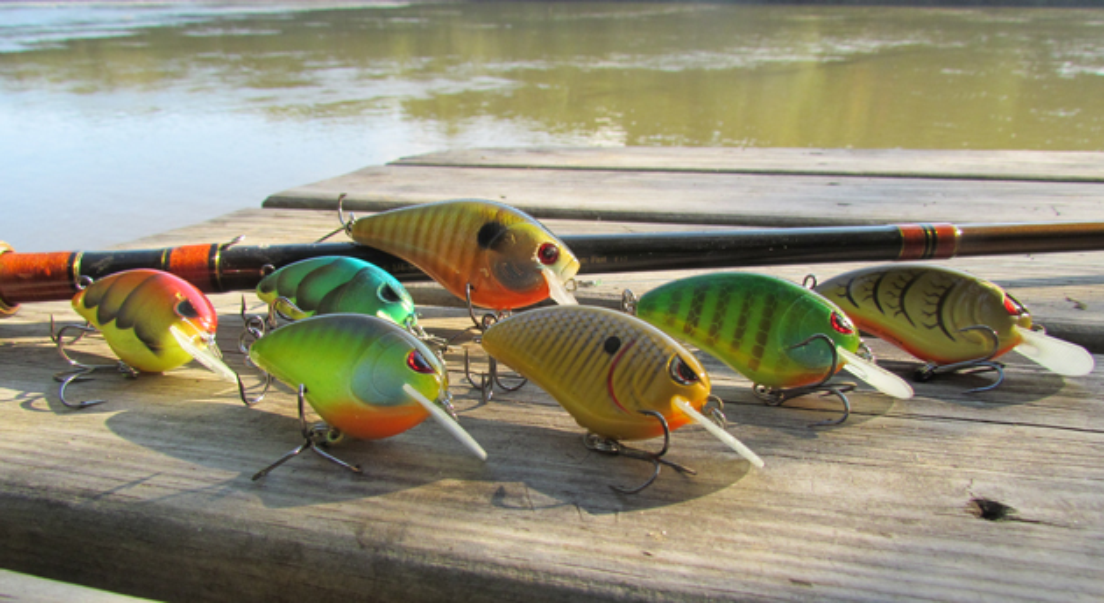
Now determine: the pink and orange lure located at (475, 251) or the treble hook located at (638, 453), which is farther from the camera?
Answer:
pink and orange lure
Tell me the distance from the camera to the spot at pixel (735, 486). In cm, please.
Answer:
22.6
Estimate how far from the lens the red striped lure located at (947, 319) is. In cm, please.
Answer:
26.3
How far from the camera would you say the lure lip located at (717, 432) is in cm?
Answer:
21.3
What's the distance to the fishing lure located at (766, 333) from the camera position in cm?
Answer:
24.9
